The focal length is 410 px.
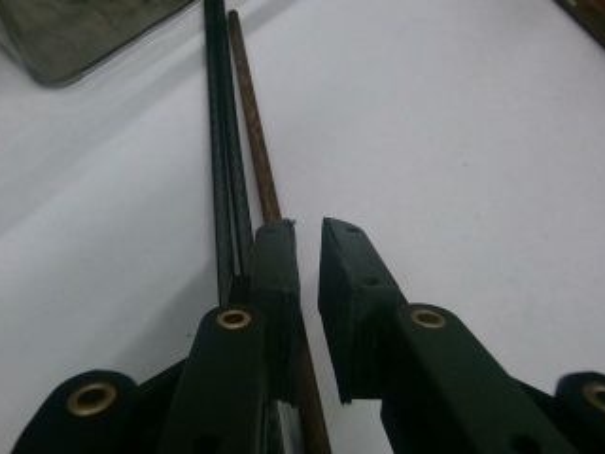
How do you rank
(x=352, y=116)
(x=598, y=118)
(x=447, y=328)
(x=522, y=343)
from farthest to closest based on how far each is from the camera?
(x=598, y=118)
(x=352, y=116)
(x=522, y=343)
(x=447, y=328)

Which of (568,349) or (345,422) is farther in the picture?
(568,349)

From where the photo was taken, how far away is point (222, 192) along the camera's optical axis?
13.7cm

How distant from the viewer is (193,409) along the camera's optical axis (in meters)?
0.05

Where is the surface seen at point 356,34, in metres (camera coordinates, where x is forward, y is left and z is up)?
(0.186, -0.024, 0.086)

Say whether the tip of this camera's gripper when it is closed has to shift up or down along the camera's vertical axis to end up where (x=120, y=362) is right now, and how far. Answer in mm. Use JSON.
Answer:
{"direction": "down", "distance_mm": 31}

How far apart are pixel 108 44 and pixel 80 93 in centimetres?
2.2

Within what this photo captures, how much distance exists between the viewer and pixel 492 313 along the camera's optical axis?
13.8 cm

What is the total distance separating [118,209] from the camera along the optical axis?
13.2 centimetres

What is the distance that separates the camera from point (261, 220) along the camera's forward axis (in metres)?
0.14

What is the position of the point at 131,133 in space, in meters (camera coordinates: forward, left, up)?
(0.145, 0.063, 0.034)

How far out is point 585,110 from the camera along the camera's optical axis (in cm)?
18.7

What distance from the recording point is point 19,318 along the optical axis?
0.11 m

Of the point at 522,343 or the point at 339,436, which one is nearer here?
the point at 339,436

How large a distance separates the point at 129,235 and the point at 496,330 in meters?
0.12

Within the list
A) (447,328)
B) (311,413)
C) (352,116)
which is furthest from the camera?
(352,116)

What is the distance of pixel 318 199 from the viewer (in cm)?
14.6

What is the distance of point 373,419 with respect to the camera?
117 millimetres

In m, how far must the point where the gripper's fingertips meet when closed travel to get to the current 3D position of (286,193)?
0.04

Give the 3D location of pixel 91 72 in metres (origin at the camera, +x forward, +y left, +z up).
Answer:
(0.154, 0.083, 0.061)

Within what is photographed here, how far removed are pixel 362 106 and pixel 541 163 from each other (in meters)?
0.07

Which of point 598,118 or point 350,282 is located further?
point 598,118

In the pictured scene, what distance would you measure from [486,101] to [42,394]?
194 mm

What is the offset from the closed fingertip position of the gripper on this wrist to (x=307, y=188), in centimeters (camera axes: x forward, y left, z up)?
(3.3, -0.1, 2.1)

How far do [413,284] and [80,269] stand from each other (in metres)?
0.11

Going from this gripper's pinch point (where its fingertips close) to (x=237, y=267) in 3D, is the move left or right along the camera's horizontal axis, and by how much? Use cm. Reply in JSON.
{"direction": "left", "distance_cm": 2.0}

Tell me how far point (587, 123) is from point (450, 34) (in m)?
0.07
